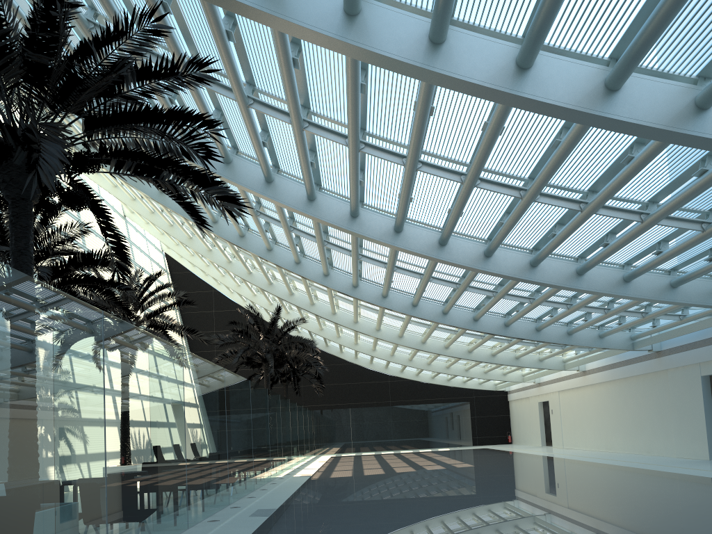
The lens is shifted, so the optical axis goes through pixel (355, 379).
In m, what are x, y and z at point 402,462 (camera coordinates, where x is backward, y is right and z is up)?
(-23.85, 1.85, -3.26)

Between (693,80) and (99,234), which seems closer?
(693,80)

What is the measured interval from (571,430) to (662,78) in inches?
856

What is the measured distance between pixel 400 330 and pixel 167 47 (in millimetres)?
16698

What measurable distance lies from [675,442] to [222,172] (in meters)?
14.6

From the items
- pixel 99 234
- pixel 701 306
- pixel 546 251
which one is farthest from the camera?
pixel 99 234

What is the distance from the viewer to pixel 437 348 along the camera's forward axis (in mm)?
24511

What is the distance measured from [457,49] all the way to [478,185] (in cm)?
327

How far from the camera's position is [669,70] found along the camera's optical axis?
641 centimetres

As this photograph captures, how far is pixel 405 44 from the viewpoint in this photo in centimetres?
640

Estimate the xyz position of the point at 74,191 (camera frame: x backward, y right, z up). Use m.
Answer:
(-7.53, -3.50, 2.34)

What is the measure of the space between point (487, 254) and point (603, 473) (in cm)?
625

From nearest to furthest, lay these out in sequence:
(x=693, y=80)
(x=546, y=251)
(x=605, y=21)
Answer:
1. (x=605, y=21)
2. (x=693, y=80)
3. (x=546, y=251)

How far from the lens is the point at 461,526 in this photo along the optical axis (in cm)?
805

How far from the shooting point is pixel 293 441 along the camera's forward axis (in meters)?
23.7

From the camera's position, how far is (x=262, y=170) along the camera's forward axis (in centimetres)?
1200

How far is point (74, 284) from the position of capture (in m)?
12.7

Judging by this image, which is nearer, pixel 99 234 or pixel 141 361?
pixel 141 361

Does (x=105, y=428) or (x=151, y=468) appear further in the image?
(x=151, y=468)

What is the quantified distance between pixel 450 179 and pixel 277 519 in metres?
6.03

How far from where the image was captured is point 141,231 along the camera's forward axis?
33763 millimetres

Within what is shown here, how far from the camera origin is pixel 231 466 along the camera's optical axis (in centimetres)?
1197

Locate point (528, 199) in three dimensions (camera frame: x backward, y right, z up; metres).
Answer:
(-9.35, 2.67, 2.79)
